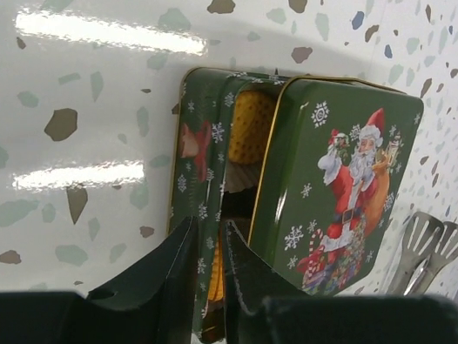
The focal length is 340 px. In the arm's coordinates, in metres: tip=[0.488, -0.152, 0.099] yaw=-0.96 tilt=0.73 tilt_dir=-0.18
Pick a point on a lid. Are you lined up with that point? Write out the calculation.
Lid: pixel (340, 143)
Going straight down, the gripper lands at: (142, 169)
Error right in the picture ≈ 0.102 m
Error up in the picture ≈ 0.017 m
Picture right, in the arm's axes = (cos(yaw), sin(yaw)) = (cos(-0.96), sin(-0.96)) = (0.574, -0.819)
Picture up, in the arm's axes = (-sin(yaw), cos(yaw)) = (0.819, 0.574)
Move = error right * picture right + error up * picture up = 0.102 * (0.574, -0.819) + 0.017 * (0.819, 0.574) = (0.072, -0.074) m
New position = tip + move = (0.488, -0.152) + (0.072, -0.074) = (0.560, -0.226) m
Length of the move = sqrt(0.072^2 + (-0.074)^2) = 0.103 m
Lined up (within 0.02 m)? 0.103 >= 0.02, so no
